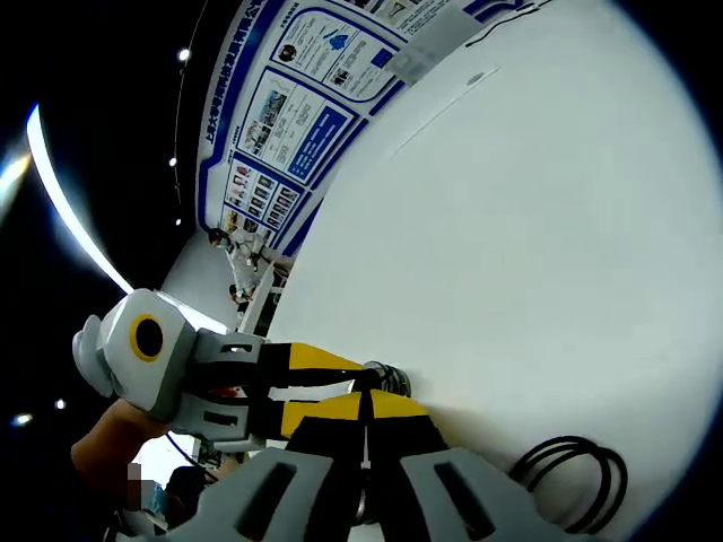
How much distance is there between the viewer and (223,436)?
0.320 ft

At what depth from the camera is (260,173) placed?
100.63 inches

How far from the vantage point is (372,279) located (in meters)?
0.24

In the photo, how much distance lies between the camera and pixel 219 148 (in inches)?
87.38

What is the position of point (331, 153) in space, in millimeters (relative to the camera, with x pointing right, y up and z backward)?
(-365, 1332, -2256)

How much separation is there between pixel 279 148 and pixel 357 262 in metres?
2.58

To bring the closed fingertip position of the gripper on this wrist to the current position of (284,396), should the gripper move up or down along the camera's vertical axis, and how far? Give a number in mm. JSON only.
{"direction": "down", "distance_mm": 109}

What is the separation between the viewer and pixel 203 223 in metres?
3.52

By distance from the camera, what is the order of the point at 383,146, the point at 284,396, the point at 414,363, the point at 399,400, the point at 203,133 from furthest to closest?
1. the point at 203,133
2. the point at 383,146
3. the point at 284,396
4. the point at 414,363
5. the point at 399,400

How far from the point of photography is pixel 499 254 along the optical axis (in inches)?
4.77

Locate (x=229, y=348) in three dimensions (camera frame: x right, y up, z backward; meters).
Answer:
(-0.098, -0.050, -0.147)

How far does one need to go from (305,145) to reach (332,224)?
7.108 feet

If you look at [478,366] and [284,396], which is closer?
[478,366]

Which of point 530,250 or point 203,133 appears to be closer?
point 530,250

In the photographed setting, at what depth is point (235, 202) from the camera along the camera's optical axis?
9.937 feet

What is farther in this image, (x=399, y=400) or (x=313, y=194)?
(x=313, y=194)

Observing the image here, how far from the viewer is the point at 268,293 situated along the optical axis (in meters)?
1.93

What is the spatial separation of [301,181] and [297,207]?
1.495 ft

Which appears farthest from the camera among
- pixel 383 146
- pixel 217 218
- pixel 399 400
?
pixel 217 218

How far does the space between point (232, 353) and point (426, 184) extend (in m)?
0.24

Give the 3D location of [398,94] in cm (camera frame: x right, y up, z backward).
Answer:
(27.6, 160.2, -160.4)

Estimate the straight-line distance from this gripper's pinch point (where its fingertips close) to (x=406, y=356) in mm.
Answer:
35

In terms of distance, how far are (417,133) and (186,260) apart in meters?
4.57

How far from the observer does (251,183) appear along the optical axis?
269.8cm

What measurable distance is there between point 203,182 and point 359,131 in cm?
242.2

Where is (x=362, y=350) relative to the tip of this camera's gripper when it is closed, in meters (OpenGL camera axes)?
(-0.008, 0.001, -0.071)

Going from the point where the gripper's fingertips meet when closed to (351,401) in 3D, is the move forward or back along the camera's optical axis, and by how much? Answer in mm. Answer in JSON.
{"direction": "back", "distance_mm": 33}
